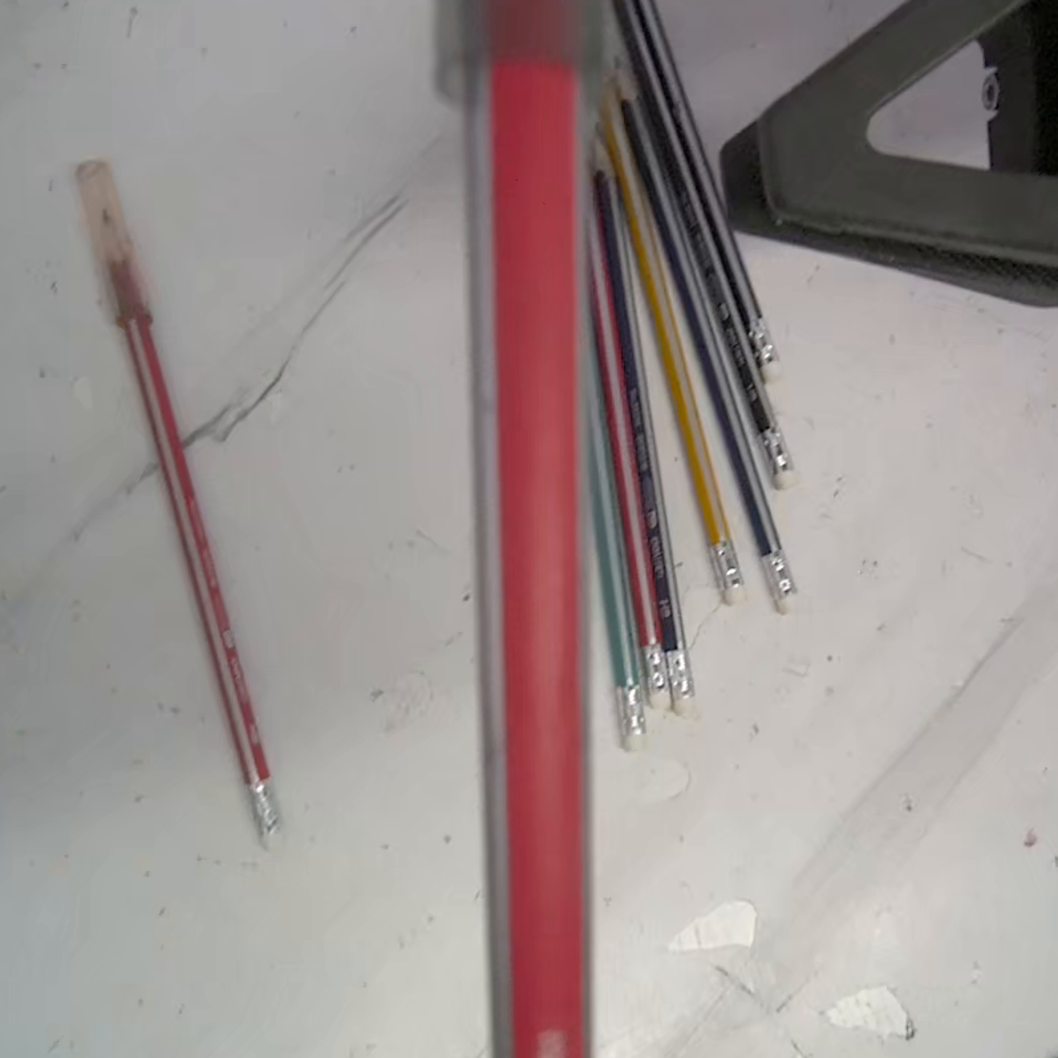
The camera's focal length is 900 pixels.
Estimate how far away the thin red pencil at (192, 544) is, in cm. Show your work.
Actual size: about 20.1 cm
Edges: (90, 161), (269, 834)
Size in the image = sqrt((269 - 90)^2 + (834 - 161)^2) = 696 px
Depth = focal length * actual size / size in the image = 900 * 20.1 / 696 = 26.0 cm
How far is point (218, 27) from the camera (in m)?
0.288
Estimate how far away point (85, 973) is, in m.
0.255
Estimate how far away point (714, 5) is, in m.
0.316
